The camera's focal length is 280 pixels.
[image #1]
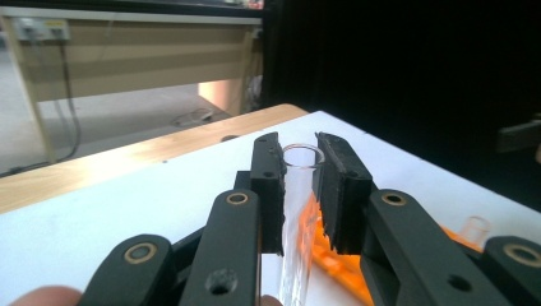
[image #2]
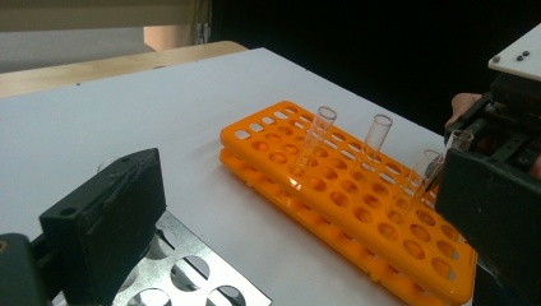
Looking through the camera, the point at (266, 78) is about 20.2 inches away.
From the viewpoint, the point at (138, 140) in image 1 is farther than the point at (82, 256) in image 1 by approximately 55.1 inches.
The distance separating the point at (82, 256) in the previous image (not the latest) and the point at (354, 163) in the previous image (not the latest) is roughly 11.6 inches.
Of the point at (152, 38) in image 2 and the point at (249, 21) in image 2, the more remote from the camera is the point at (152, 38) in image 2.
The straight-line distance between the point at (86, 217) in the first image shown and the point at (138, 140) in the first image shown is 58.6 inches.
